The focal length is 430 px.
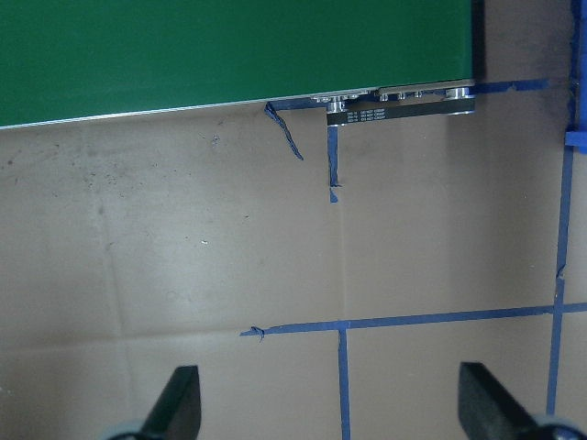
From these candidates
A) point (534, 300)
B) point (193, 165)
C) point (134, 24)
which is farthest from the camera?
point (534, 300)

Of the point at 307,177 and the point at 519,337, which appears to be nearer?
the point at 307,177

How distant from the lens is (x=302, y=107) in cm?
42.4

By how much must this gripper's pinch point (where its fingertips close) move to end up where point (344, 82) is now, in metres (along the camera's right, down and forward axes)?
(0.028, -0.170, 0.190)

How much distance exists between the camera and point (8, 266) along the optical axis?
460 millimetres

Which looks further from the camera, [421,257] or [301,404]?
[301,404]

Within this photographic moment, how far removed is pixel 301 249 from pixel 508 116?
0.25 metres

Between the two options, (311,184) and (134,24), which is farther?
(311,184)

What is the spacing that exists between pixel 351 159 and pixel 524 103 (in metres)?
0.18

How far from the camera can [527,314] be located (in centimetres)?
47.1

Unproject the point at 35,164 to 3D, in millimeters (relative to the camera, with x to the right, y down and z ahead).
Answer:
(-267, -57, 436)

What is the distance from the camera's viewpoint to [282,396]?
49.2 cm

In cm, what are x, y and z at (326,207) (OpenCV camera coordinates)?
(3.2, -1.3, 44.6)

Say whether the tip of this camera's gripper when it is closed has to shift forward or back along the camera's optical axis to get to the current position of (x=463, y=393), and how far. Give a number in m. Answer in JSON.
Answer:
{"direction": "back", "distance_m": 0.019}

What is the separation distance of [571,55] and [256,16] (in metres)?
0.31

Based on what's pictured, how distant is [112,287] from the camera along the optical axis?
465 millimetres

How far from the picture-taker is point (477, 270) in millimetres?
460

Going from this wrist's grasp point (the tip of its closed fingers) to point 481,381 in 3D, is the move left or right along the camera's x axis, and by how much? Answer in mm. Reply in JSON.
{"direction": "right", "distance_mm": 45}

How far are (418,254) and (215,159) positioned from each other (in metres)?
0.24

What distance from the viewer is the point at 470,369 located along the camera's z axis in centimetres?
13.7

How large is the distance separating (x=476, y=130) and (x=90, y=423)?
54.2 cm

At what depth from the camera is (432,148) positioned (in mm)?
432

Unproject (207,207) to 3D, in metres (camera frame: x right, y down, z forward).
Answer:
(-0.092, -0.013, 0.446)

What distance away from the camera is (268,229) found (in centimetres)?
45.1

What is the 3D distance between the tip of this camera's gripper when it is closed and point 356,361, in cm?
34.3

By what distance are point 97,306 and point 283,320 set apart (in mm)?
206

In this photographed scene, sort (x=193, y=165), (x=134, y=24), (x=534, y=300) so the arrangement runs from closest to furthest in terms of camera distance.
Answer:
(x=134, y=24)
(x=193, y=165)
(x=534, y=300)
